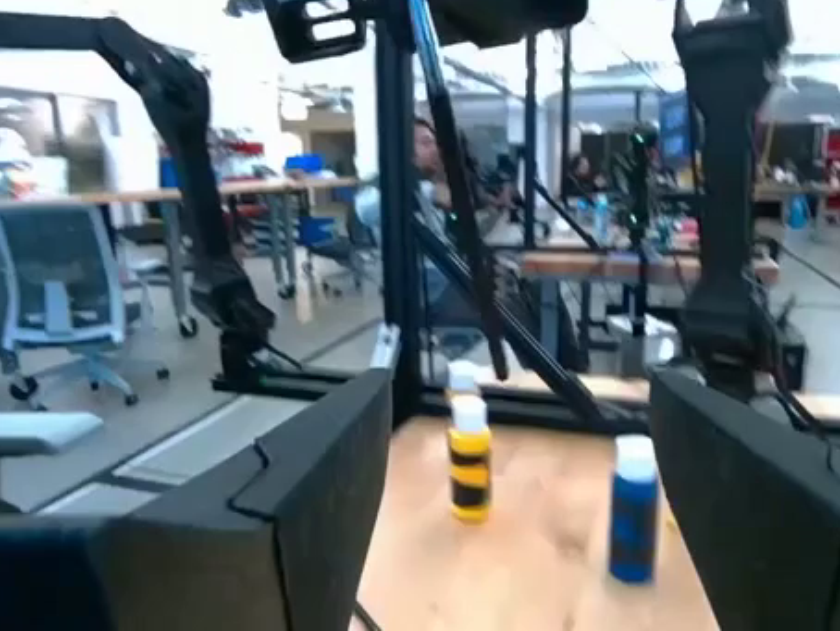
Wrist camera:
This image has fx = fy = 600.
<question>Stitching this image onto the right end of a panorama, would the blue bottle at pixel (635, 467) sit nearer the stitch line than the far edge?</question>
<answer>no</answer>
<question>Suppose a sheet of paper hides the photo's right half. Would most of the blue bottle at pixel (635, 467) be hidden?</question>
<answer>yes</answer>
